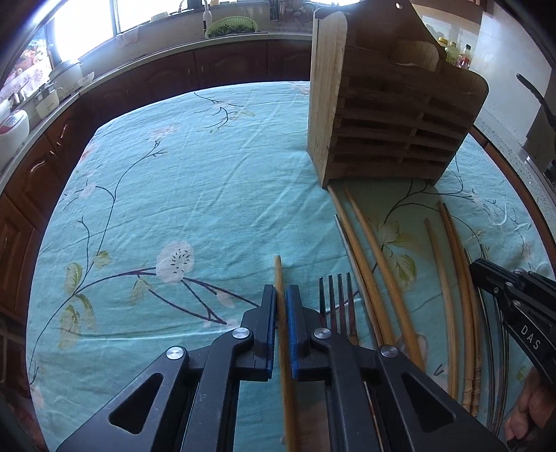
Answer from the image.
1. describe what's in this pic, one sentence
A black two-fingered gripper is over a light blue floral tablecloth with a thin wooden stick between its jaws, more sticks and dark utensils to the right, and a slatted wooden holder at the back.
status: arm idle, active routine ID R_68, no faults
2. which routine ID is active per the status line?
R_68
3. What margin of depth does the floral teal tablecloth at [195, 195] have over the single wooden chopstick at [278, 271]? No need to be exact. Answer in a sentence.
The distance from the camera to the floral teal tablecloth at [195, 195] minus the distance to the single wooden chopstick at [278, 271] comes out to 4 cm.
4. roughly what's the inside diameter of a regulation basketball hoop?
about 18 inches (46 cm)
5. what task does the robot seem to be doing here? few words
picking up or sorting chopsticks
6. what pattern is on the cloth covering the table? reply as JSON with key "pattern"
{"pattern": "flowers and leaves on dark branches"}
